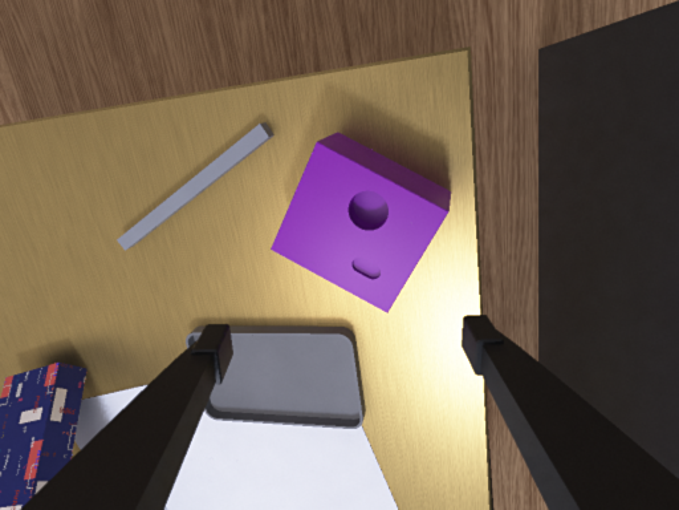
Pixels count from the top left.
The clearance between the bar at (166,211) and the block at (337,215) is 3.9 cm.
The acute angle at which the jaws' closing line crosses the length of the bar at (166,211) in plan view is 34 degrees.
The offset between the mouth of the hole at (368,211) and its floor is 1.4 cm.
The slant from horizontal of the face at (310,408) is 0 degrees.
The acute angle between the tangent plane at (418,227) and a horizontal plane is 0 degrees.
